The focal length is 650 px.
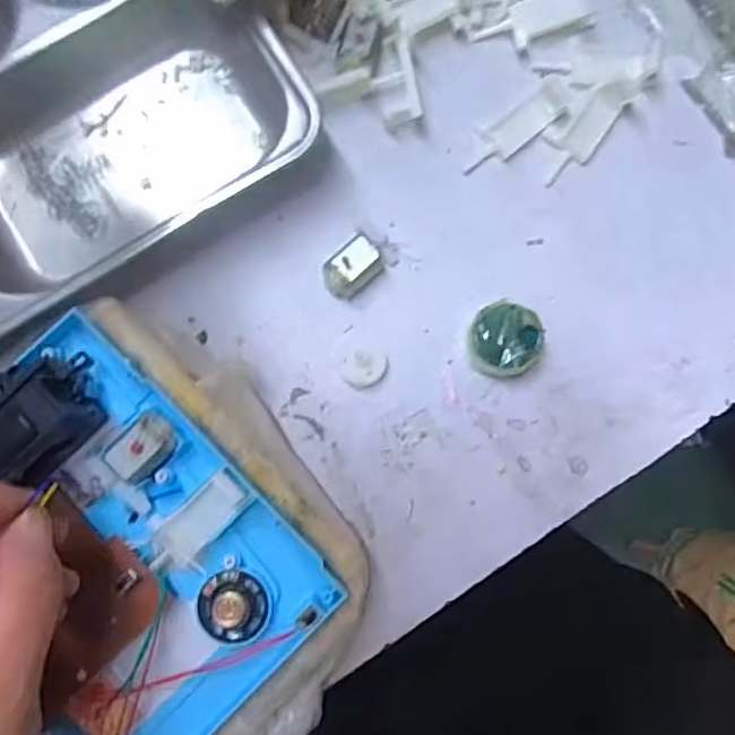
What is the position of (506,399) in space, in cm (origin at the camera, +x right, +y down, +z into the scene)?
(6.5, 1.5, 30.8)

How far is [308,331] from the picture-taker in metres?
0.311

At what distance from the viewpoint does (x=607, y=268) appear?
0.313 m

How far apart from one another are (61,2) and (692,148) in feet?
1.006

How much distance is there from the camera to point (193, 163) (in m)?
0.318

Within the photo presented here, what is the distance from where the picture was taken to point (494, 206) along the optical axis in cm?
31.9

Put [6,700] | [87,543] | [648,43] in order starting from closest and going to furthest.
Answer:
[6,700], [87,543], [648,43]

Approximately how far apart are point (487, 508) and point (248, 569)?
11.2 centimetres

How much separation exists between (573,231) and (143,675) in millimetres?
273

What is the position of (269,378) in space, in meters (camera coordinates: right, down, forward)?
(-0.047, 0.005, 0.310)

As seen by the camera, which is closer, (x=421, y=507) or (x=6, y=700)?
(x=6, y=700)

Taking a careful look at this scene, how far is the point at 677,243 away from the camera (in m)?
0.314

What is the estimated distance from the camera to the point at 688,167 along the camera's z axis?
31.9cm

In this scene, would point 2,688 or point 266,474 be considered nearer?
point 2,688

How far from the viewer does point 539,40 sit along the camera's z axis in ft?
1.065

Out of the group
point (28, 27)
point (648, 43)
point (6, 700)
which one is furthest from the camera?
point (648, 43)

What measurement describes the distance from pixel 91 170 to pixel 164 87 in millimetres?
55

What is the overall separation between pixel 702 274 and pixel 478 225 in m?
0.109

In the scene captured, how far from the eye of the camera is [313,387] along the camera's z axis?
30.9cm

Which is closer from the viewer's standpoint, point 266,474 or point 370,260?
point 266,474

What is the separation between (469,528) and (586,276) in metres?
0.132

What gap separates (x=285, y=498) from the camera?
0.861 feet

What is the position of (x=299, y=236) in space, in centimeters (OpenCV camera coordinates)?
(-3.3, -6.3, 31.6)
